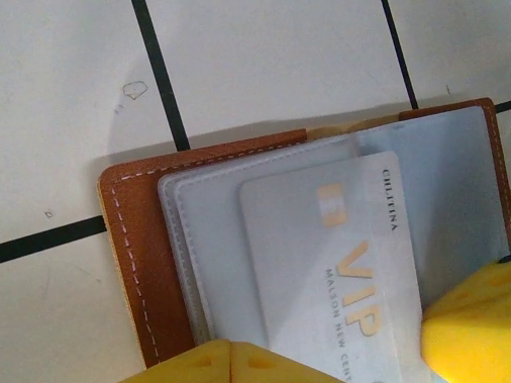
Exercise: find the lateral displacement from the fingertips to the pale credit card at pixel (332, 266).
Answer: right 1.1 in
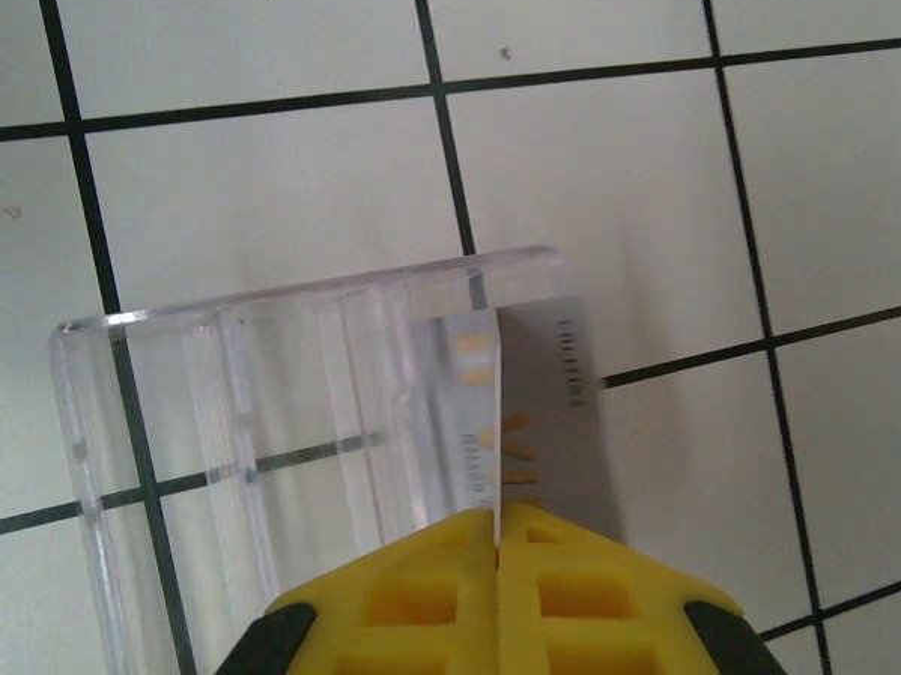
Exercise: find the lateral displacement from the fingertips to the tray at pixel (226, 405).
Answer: left 2.8 in
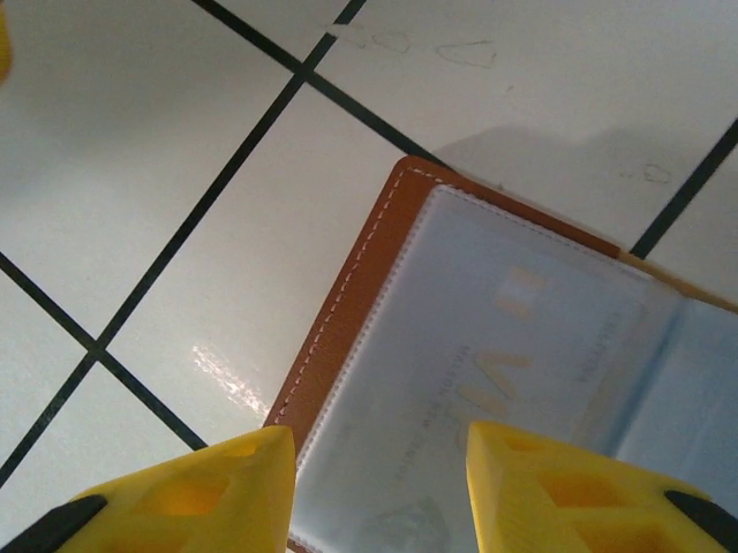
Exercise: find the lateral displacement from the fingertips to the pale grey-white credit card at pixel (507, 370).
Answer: right 1.2 in
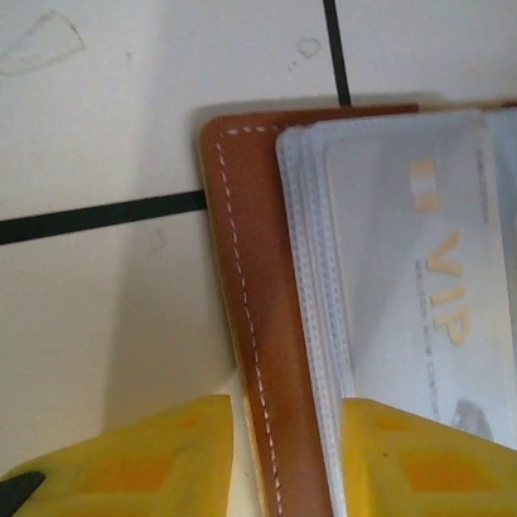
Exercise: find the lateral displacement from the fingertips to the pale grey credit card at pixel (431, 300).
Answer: right 1.3 in
